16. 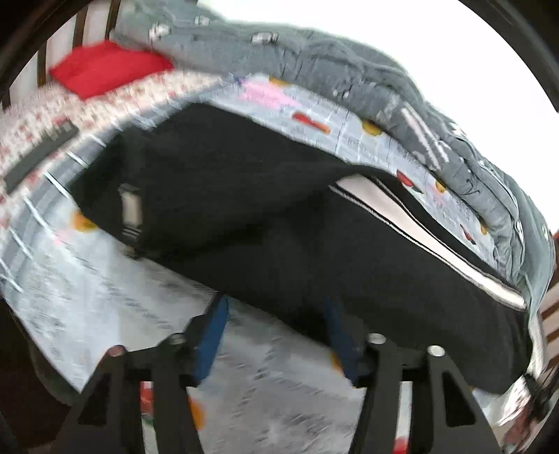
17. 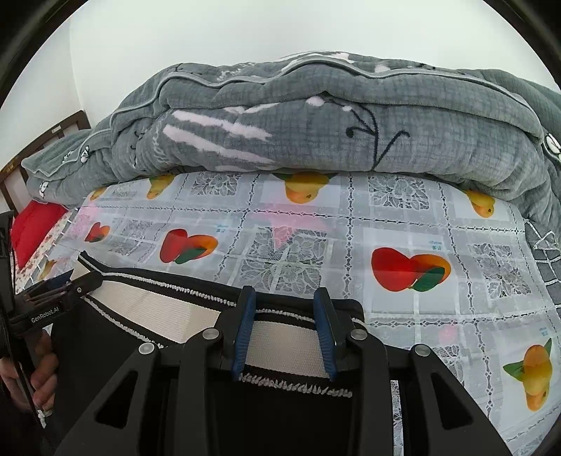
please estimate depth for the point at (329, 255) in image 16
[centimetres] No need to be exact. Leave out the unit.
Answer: 17
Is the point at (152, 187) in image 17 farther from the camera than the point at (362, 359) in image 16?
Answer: Yes.
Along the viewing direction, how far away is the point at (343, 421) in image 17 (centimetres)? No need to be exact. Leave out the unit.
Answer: 7
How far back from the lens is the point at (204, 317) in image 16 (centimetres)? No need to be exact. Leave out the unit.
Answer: 9
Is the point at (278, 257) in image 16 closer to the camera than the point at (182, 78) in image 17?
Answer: Yes.
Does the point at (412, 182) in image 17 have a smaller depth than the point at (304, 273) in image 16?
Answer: No.
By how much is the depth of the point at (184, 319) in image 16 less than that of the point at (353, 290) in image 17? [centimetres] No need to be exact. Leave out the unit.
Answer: 5
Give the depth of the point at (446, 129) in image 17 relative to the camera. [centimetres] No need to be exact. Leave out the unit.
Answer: 16
